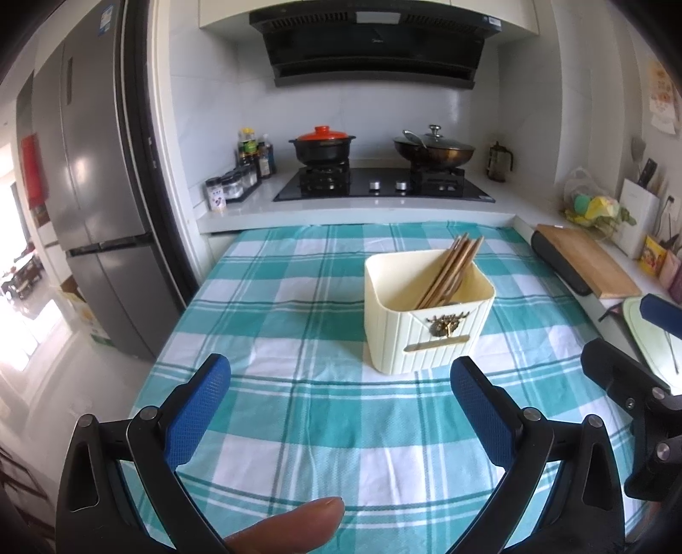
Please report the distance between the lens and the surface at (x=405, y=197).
About 772 millimetres from the camera.

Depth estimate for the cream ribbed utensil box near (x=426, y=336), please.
I'd estimate 306 millimetres.

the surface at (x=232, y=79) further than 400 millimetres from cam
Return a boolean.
true

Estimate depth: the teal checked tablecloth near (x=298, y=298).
498 millimetres from the camera.

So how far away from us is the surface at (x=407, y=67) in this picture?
Roughly 803 millimetres.

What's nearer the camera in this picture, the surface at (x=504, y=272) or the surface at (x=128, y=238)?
The surface at (x=504, y=272), by the look of it.

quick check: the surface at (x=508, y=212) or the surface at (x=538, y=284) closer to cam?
Closer: the surface at (x=538, y=284)

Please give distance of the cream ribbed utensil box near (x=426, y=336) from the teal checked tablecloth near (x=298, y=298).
It comes to 269 millimetres.

